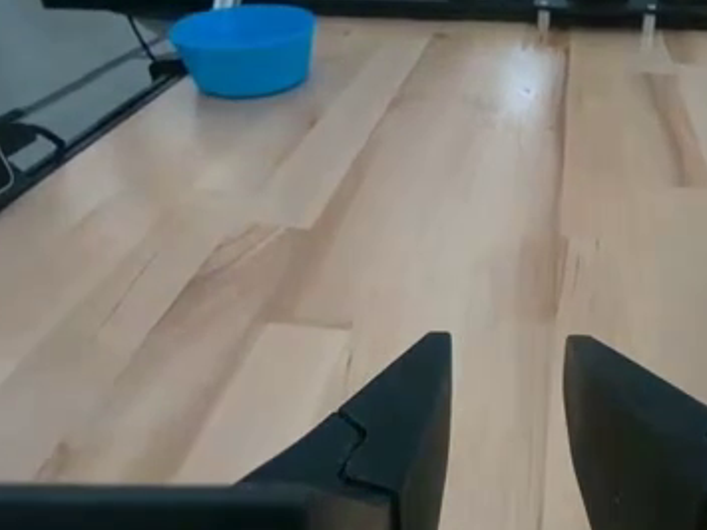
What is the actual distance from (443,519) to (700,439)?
18.0 centimetres

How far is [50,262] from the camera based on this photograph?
14.88 inches

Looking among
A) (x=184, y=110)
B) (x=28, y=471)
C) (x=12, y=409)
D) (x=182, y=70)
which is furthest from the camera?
(x=182, y=70)

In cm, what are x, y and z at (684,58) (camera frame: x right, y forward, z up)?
(30.1, 54.1, 18.8)

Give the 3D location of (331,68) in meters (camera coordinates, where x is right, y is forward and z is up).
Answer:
(-0.018, 0.583, 0.176)

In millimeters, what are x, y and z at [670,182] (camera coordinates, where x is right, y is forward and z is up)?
(201, 381, 52)

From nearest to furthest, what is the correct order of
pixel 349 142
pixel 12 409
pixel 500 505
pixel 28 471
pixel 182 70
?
pixel 500 505 → pixel 28 471 → pixel 12 409 → pixel 349 142 → pixel 182 70

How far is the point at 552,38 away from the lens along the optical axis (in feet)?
1.99

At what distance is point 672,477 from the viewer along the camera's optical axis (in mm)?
61

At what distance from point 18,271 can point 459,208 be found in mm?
242

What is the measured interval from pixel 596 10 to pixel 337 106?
301 mm

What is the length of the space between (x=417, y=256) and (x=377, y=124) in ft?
0.55

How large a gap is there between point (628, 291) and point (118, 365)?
0.796 ft

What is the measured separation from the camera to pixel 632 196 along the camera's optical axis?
37.3 centimetres

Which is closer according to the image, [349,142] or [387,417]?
[387,417]

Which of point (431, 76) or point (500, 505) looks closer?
point (500, 505)

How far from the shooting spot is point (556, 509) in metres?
0.23

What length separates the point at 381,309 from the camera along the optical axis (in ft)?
1.04

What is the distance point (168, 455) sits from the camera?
0.27 m

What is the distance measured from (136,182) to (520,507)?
32.4 centimetres

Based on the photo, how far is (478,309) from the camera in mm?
309

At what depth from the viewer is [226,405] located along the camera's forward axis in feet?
0.93

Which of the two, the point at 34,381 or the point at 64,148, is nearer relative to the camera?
the point at 34,381
